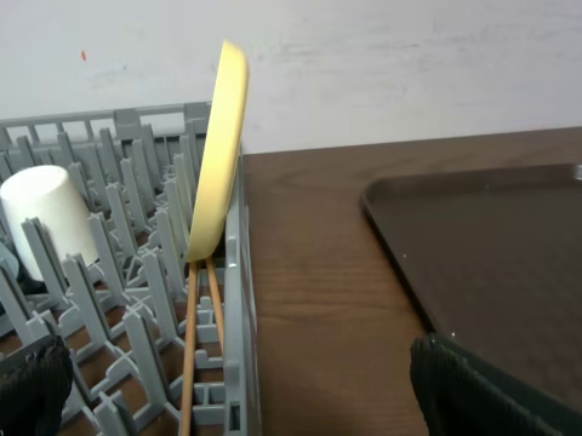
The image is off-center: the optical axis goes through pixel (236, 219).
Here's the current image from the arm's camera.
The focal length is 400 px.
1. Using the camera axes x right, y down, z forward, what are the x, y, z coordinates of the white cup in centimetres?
-16.2, -2.1, 31.9
